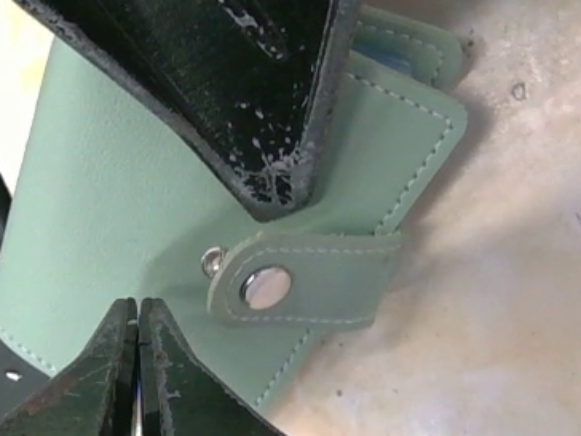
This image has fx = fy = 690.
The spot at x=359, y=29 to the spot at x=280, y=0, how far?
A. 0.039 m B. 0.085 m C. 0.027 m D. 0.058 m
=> C.
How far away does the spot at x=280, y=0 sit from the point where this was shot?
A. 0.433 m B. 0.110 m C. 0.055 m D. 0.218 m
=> B.
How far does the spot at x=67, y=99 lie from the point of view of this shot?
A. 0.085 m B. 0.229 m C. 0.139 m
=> C.
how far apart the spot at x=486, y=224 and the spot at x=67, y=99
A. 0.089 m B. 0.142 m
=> A.
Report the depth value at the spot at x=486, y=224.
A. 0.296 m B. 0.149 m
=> B.
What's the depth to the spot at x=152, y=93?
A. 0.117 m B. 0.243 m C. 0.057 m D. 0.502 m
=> A.
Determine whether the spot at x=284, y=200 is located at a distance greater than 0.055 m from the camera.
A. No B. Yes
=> B.
